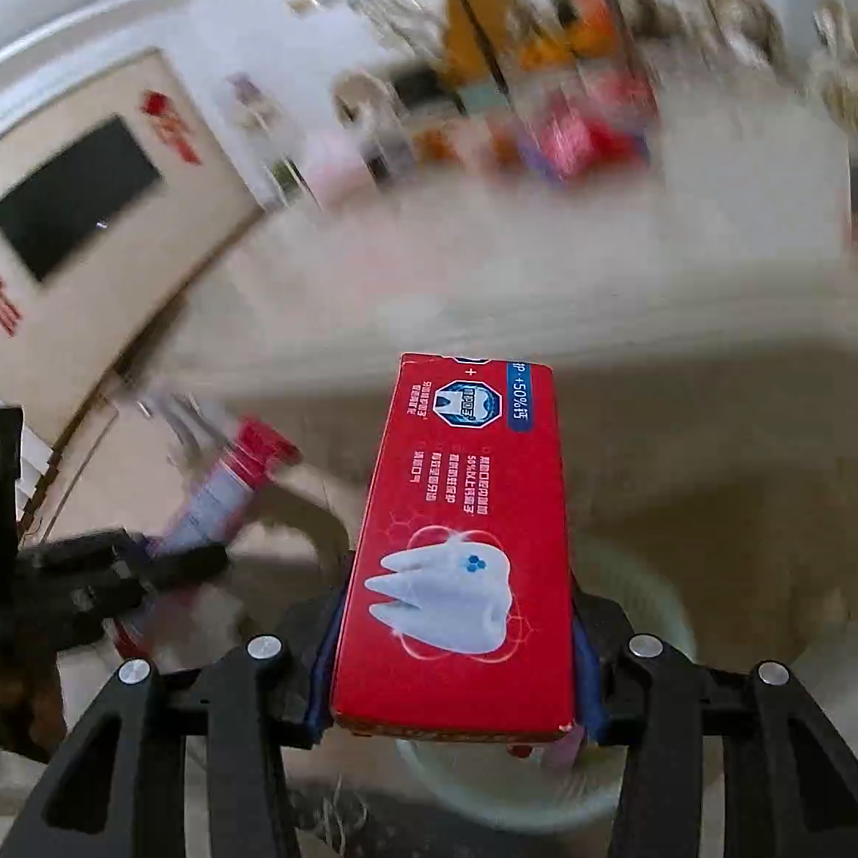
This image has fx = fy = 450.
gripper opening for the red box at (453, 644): 4.7 cm
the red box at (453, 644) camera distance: 8.4 cm
